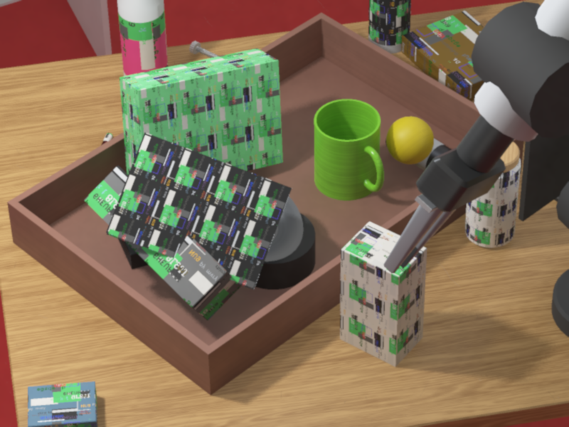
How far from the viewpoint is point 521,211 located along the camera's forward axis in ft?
8.457

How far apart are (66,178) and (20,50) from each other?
180.1 cm

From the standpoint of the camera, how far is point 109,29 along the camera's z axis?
450.6 centimetres

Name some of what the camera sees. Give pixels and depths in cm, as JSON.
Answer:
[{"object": "book", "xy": [198, 207], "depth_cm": 255.2}, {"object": "box", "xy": [380, 296], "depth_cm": 246.0}]

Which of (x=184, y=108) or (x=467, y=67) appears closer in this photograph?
(x=184, y=108)

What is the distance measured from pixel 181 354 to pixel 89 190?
0.361 m

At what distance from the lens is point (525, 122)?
2.153 m

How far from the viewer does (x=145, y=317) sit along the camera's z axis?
99.28 inches

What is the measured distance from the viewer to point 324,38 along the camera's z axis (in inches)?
117.02

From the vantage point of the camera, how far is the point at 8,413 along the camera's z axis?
3.641m

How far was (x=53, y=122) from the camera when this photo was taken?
2899 millimetres

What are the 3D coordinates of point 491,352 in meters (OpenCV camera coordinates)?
(0.266, 0.179, 2.542)

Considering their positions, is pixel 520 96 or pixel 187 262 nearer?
pixel 520 96

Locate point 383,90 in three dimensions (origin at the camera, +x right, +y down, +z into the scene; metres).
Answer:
(0.147, -0.182, 2.927)

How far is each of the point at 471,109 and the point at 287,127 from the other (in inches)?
10.82

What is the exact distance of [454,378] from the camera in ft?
8.232

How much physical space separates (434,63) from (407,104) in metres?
0.084

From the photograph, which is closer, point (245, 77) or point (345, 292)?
point (345, 292)
